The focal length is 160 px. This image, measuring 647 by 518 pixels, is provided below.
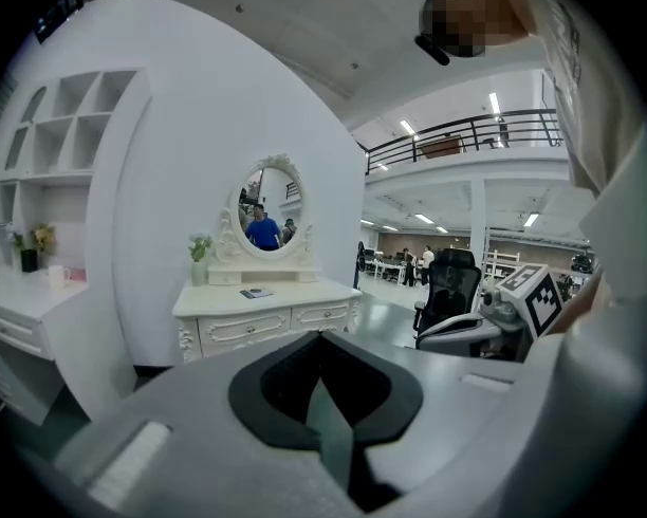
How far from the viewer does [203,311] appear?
49.7cm

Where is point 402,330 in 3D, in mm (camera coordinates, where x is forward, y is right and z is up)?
(1978, 1080, -985)

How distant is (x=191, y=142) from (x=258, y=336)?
1.172 metres

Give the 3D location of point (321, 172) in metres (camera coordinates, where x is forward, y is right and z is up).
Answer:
(1.222, -0.011, 0.714)

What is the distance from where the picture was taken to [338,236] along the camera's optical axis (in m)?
1.424

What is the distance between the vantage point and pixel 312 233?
4.061 ft

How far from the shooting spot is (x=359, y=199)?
1558 mm

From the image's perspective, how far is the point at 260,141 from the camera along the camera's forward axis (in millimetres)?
895

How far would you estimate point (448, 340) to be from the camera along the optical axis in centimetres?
14.4

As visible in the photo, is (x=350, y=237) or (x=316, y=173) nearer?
(x=316, y=173)

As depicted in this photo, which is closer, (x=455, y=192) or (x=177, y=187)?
(x=177, y=187)

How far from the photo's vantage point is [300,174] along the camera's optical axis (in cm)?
108.3

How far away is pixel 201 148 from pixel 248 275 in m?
0.851

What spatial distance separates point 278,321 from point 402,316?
7.886ft

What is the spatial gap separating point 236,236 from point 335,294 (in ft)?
2.286

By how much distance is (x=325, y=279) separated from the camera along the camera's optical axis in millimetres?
1278

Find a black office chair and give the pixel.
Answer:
(448, 288)

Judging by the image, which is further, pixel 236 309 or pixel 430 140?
pixel 430 140
